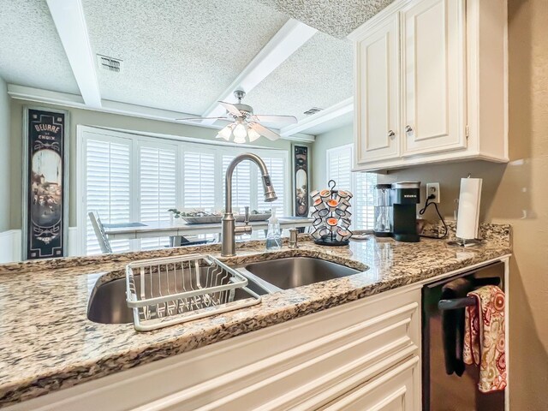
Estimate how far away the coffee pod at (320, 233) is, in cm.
145.6
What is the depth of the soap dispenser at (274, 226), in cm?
132.4
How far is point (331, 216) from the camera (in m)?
1.476
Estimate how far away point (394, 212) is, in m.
1.503
